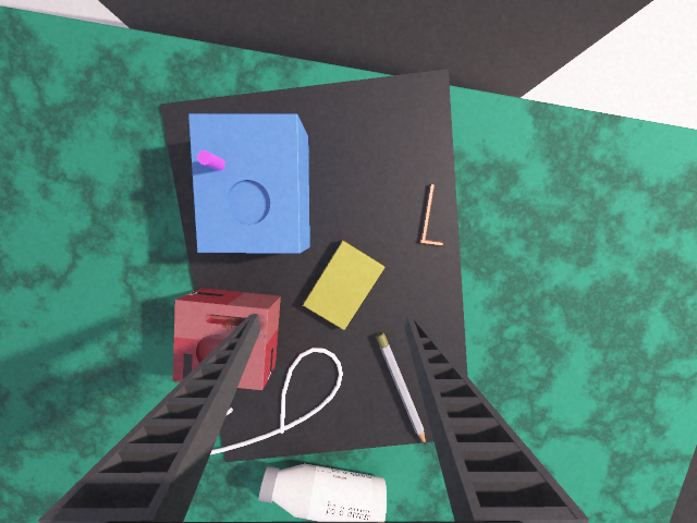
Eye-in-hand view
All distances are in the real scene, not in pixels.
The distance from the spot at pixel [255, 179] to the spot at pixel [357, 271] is 13 centimetres.
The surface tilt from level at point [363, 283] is 0°.
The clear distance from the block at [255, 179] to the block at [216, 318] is 5 centimetres.
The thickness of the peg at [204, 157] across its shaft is 1 centimetre.
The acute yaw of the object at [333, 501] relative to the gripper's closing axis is 11°.
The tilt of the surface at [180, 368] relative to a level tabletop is 0°.
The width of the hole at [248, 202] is 4 centimetres.
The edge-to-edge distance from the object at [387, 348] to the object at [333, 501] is 6 centimetres.
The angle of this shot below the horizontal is 83°.
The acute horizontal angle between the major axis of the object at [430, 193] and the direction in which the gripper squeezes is 82°.
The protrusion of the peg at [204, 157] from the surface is 2 centimetres.
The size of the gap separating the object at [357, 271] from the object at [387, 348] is 3 centimetres.
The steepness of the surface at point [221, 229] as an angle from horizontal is 0°.
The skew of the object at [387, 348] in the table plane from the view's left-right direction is 68°.
